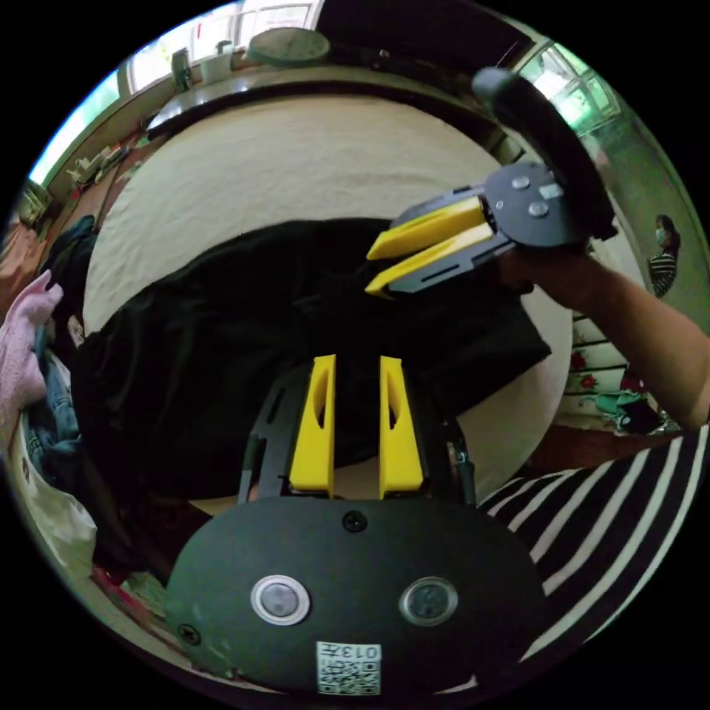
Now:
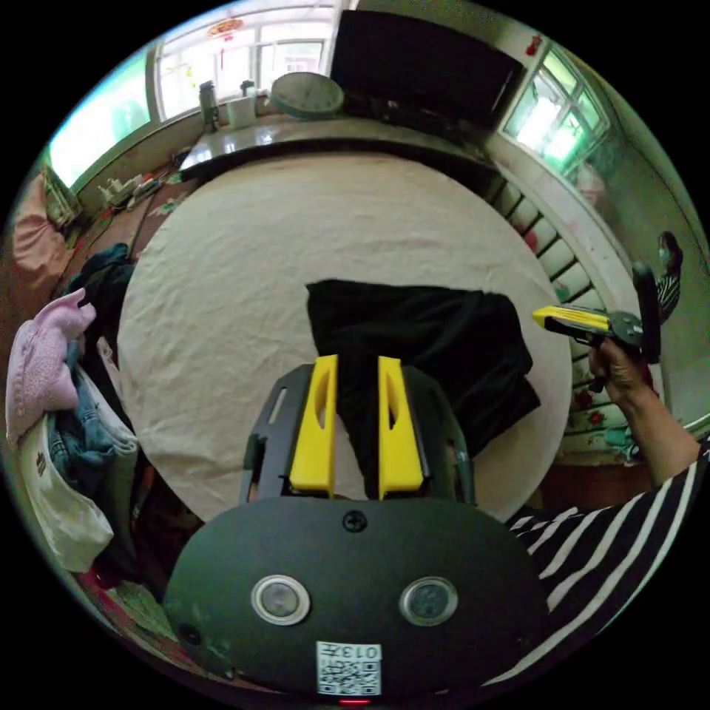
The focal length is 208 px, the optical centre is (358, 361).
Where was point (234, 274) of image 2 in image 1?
[198, 217]
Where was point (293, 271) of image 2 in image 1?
[264, 206]
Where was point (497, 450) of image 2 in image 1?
[499, 406]
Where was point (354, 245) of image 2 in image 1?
[336, 177]
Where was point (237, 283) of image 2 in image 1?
[201, 226]
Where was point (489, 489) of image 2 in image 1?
[491, 449]
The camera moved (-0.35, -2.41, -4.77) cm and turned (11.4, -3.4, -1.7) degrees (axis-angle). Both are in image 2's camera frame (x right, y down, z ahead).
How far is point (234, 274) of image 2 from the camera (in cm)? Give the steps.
Match in image 1: (198, 217)
Lens distortion: too large to triangulate
Depth ≈ 32.9 cm
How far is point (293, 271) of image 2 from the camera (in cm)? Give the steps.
Match in image 1: (264, 206)
Lens distortion: too large to triangulate
Depth ≈ 34.7 cm
